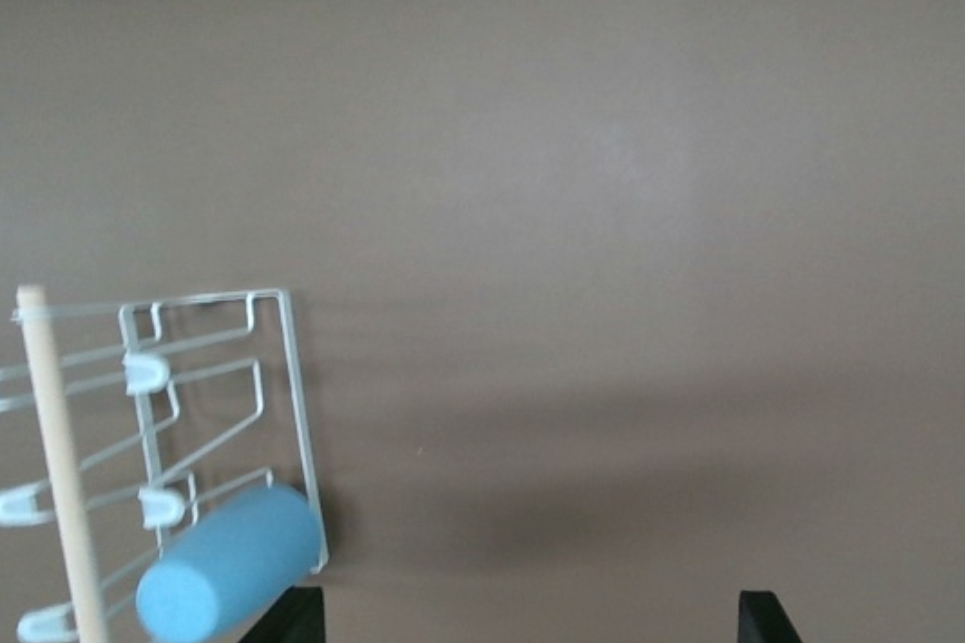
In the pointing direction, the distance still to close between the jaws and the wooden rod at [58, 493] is 224 millimetres.
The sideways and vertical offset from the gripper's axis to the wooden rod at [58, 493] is 284 millimetres left and 46 millimetres down.
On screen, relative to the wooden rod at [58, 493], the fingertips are lower.
